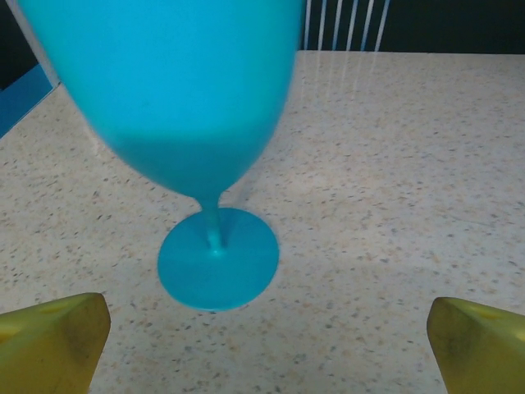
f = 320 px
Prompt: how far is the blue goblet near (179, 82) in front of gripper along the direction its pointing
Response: 0.013m

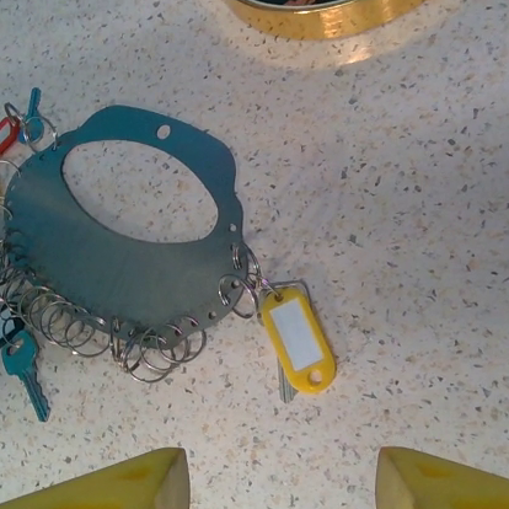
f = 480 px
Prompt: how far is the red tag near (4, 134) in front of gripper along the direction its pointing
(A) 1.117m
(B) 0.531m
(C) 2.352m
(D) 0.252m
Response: D

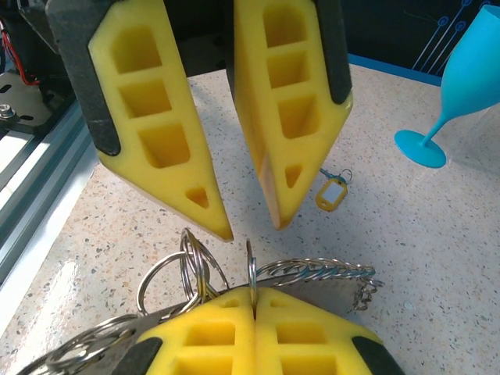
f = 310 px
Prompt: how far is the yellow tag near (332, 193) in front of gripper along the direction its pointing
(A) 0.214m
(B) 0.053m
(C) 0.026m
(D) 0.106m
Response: A

